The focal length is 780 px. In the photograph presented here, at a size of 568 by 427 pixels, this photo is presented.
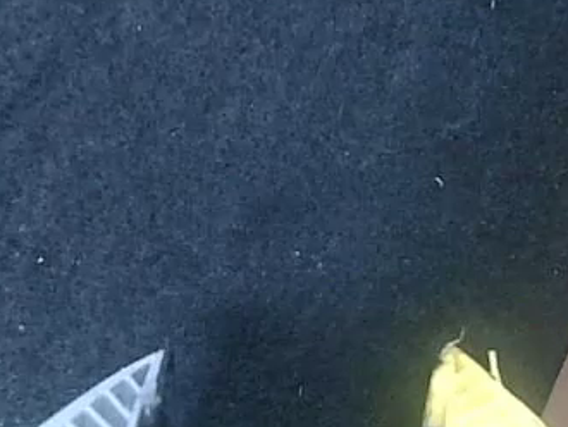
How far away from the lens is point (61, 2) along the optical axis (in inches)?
5.49

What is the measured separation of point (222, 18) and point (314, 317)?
0.188 feet

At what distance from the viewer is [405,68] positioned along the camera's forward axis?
0.493 ft

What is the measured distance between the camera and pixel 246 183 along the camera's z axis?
0.14 meters

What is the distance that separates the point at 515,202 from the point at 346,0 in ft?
0.16

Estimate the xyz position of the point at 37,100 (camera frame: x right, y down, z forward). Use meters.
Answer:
(-0.043, -0.020, 0.138)

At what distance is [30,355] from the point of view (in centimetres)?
13.6

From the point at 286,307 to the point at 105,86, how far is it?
0.05m

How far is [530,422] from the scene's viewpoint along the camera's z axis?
11.0 centimetres

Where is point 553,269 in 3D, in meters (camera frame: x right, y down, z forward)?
(0.052, 0.011, 0.154)

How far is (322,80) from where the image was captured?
14.7 cm

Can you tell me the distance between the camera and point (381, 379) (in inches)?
5.80

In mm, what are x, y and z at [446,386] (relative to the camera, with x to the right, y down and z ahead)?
(25, 26, 119)

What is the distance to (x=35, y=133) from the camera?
0.452ft

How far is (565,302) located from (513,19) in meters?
0.06

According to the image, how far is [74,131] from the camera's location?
0.456ft

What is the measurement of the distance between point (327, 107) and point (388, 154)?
0.01m
